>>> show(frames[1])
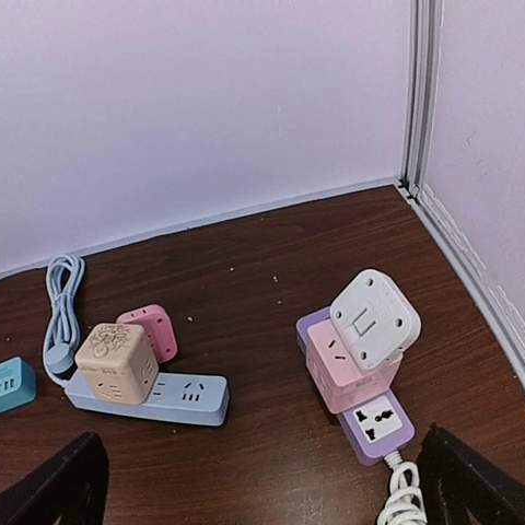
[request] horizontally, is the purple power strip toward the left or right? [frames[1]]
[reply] Right
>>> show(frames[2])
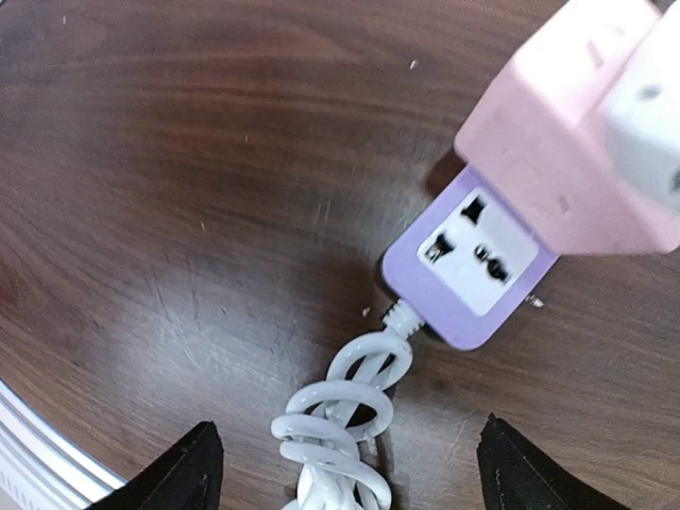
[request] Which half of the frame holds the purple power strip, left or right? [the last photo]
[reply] Right
